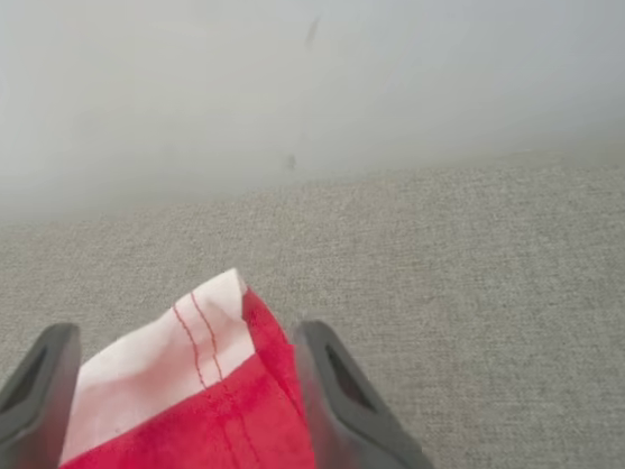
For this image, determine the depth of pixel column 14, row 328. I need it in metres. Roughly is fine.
Approx. 0.18 m.
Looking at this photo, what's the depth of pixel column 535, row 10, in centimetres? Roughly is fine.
Approx. 32 cm.
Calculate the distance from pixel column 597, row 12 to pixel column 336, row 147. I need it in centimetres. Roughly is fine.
Approx. 15 cm.
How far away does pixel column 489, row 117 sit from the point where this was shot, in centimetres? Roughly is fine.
Approx. 36 cm.
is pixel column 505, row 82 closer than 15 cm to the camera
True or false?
False.
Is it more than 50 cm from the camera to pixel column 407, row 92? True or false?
False.
